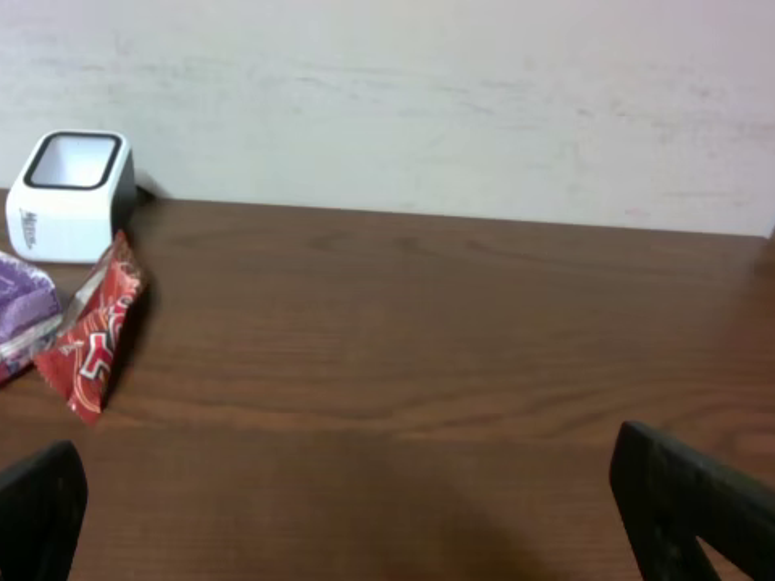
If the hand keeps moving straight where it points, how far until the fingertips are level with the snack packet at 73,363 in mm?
That'd be 196 millimeters.
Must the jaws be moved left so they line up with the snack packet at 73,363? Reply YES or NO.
YES
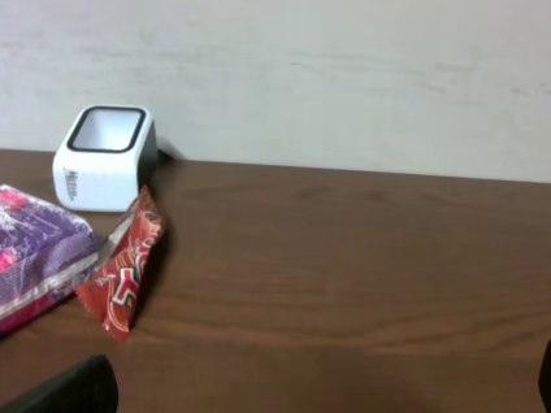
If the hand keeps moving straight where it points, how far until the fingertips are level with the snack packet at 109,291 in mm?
That'd be 197 millimeters.
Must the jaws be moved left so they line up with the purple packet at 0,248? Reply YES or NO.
YES
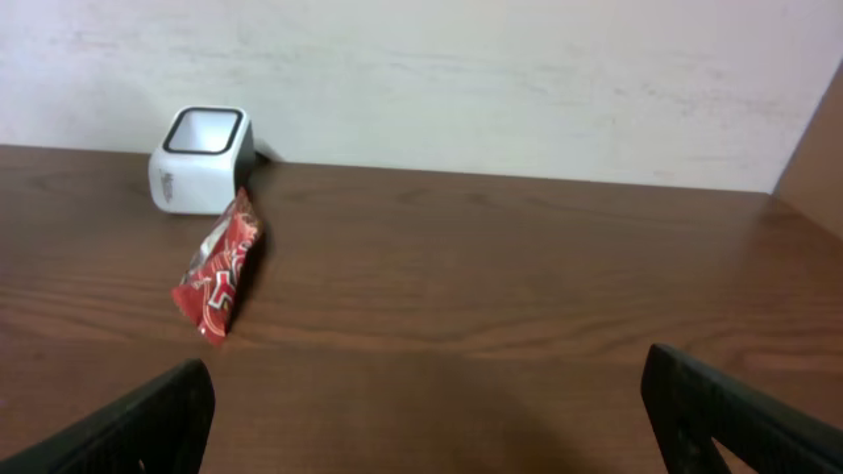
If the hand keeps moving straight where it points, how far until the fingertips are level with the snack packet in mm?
That'd be 198 millimeters.
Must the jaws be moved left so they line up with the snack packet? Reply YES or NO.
YES
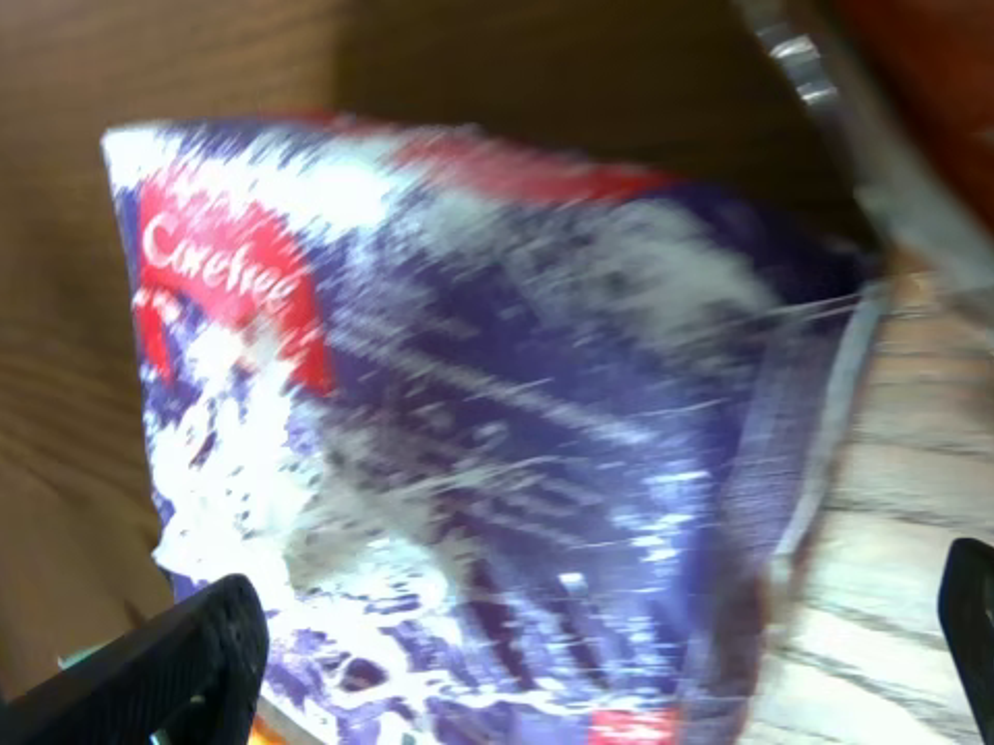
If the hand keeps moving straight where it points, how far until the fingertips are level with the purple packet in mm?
That'd be 14 millimeters.
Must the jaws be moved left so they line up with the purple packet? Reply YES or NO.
YES
